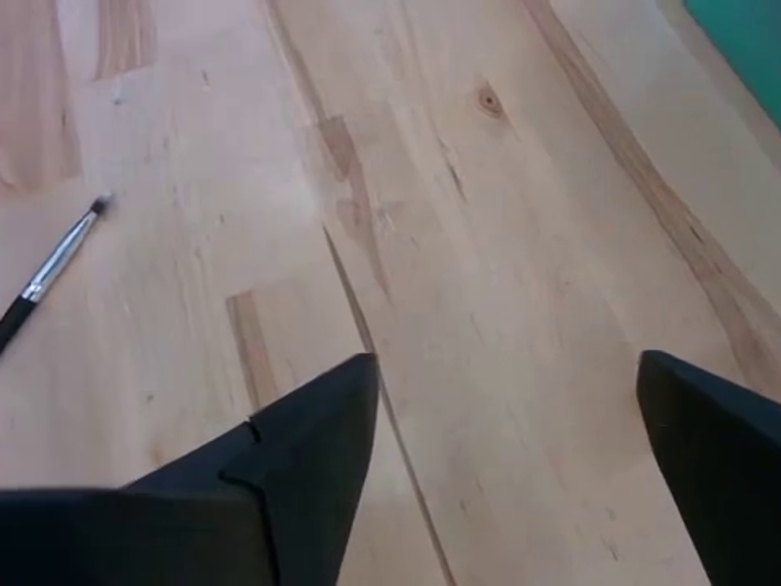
Could you work out how far sideways the hand has to go to line up with the thin paintbrush at <30, 295>, in centimeters?
left: 17.8
Teleop check — nudging the hand 20cm forward, would it still be short of the thin paintbrush at <30, 295>?
no
